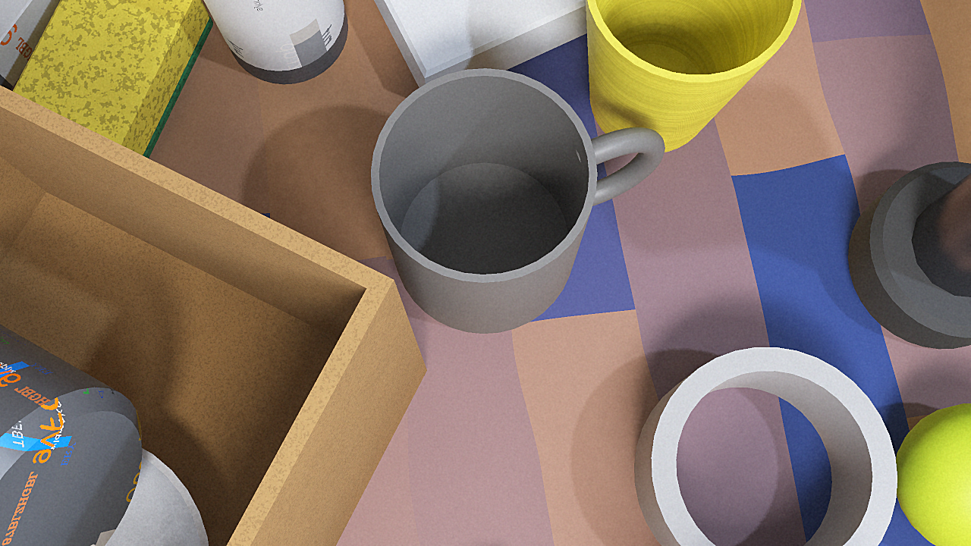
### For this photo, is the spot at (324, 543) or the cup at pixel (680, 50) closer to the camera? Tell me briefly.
the spot at (324, 543)

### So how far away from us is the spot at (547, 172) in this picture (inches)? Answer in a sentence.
The camera is 17.8 inches from the spot at (547, 172).

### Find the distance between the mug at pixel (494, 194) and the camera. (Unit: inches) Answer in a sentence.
The camera is 18.6 inches from the mug at pixel (494, 194).

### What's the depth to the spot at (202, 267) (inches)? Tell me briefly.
About 17.7 inches.

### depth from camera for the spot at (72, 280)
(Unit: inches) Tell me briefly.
Maybe 18.2 inches.

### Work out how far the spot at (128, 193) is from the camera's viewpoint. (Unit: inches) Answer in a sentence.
That's 13.6 inches.

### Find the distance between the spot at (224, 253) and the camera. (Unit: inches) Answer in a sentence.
The depth is 14.6 inches.

